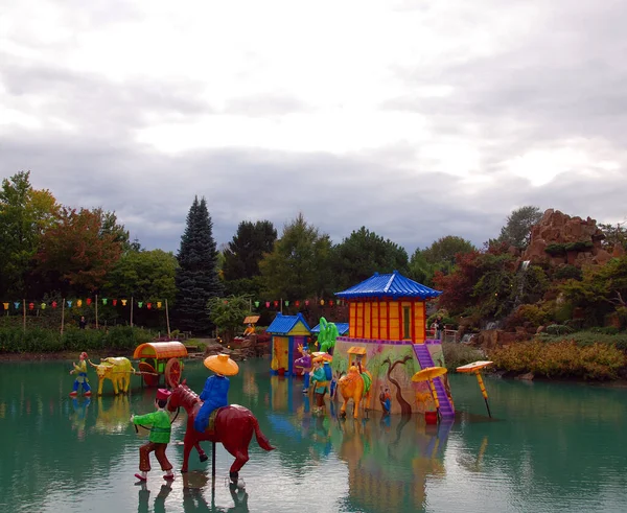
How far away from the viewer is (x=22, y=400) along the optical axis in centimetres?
1834

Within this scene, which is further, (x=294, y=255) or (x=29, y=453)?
(x=294, y=255)

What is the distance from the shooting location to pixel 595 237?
124 feet

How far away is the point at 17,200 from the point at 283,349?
71.8ft

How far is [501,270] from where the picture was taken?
3441 cm

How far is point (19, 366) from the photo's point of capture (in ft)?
89.6

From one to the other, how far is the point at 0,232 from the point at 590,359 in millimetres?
33016

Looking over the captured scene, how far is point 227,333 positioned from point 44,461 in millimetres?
25428

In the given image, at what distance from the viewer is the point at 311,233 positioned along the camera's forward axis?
43.9 meters

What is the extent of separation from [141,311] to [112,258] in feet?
14.3

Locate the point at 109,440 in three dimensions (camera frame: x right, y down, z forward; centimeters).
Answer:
(-448, 403, 1329)

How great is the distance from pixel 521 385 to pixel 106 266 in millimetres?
25294

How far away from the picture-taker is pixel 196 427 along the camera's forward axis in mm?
9766

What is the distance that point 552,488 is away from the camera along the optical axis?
10.2m

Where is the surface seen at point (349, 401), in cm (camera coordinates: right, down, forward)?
(107, 430, 1797)

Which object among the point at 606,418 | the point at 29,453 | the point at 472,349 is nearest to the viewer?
the point at 29,453

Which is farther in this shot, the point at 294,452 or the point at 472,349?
the point at 472,349

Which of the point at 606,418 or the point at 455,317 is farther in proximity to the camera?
the point at 455,317

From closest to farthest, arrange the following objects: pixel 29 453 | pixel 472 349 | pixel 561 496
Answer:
pixel 561 496, pixel 29 453, pixel 472 349

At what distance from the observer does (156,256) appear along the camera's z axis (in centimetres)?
3947

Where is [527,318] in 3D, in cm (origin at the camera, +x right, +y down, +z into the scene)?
(1090, 314, 3092)

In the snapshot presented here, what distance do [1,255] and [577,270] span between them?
3305cm

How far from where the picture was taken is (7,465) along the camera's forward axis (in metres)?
11.2
